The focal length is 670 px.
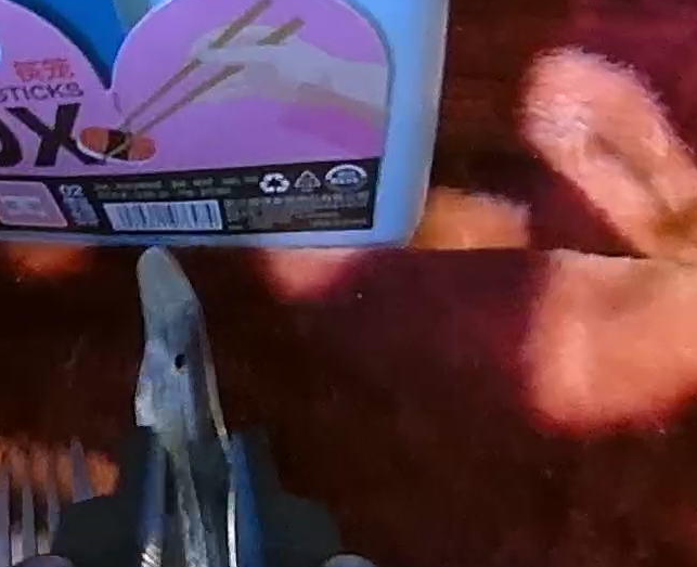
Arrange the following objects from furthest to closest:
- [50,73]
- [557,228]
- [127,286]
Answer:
[557,228]
[127,286]
[50,73]

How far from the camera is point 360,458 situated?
0.13 m

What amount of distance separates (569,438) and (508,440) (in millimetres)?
13

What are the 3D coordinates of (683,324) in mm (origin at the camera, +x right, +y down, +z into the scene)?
(79, 9, 142)

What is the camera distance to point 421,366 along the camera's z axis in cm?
13.7

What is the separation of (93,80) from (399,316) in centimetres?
7.9

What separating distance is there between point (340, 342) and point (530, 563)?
0.06 meters

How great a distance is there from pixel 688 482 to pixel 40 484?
0.445ft

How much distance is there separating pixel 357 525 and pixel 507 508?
3.0cm

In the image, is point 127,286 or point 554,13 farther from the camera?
point 554,13

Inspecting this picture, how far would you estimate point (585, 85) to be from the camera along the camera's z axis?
0.19 meters

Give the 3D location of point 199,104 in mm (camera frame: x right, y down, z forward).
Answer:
(-26, -33, 116)

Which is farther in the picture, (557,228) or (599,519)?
(557,228)

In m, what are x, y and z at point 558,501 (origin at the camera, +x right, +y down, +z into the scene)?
(0.044, 0.042, 0.123)

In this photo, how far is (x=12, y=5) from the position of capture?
0.09 meters

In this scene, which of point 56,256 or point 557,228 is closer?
point 56,256

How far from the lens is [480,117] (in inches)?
7.44

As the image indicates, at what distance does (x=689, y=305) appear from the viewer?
0.14m

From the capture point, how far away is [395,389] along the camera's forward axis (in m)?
0.14

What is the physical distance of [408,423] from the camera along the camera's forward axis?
0.430ft

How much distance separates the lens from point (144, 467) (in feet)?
0.33

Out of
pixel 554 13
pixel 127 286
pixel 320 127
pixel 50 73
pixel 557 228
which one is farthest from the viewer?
pixel 554 13
